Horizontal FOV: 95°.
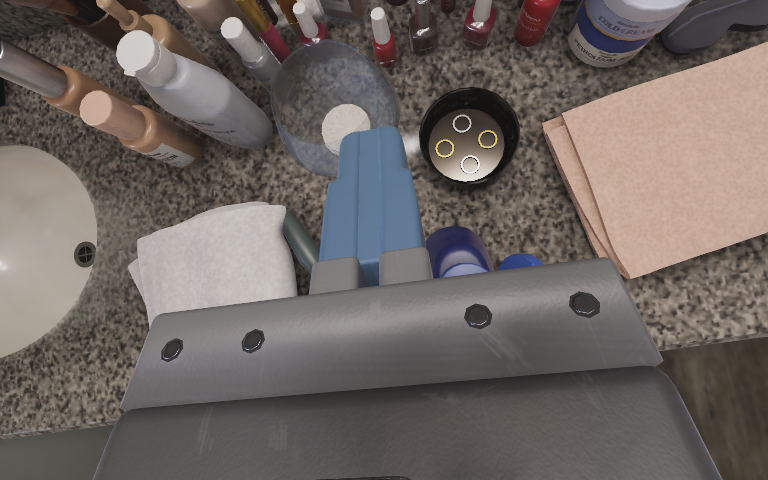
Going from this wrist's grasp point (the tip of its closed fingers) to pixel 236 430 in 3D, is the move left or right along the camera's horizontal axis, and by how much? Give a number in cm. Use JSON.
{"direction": "left", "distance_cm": 2.3}

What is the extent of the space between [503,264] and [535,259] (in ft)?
0.064

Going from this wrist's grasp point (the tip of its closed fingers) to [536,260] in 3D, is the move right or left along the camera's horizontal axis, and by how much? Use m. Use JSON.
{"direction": "right", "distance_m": 0.077}

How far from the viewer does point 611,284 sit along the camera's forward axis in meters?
0.061

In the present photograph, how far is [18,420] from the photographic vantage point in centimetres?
45.4

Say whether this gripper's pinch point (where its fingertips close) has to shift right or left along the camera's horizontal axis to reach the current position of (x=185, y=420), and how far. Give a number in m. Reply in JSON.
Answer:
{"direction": "left", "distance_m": 0.033}

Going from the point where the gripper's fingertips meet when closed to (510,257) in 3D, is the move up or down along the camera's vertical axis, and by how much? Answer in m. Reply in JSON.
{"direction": "down", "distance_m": 0.035}

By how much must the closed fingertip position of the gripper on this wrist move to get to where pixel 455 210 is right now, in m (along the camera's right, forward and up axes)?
(0.082, 0.268, 0.008)

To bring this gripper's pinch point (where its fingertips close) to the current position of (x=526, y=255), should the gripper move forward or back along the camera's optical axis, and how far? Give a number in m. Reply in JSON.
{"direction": "forward", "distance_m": 0.051}

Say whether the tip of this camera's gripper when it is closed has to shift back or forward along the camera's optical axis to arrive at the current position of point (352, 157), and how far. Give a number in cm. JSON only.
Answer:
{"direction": "back", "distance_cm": 2.3}

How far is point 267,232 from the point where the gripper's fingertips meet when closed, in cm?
28.4

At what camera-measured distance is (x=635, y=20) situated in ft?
1.007

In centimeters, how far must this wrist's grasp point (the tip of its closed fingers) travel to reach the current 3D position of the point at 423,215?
27.6

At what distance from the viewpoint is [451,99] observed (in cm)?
38.0

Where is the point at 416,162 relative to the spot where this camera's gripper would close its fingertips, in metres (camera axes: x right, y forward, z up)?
(0.039, 0.278, 0.065)

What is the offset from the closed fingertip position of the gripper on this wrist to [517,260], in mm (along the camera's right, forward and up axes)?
(70, 53, -36)

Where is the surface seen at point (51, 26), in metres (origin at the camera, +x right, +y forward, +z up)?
(-0.457, 0.482, 0.294)

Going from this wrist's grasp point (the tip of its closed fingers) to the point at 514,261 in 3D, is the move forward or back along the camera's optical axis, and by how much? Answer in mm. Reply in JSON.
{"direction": "forward", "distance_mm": 55}
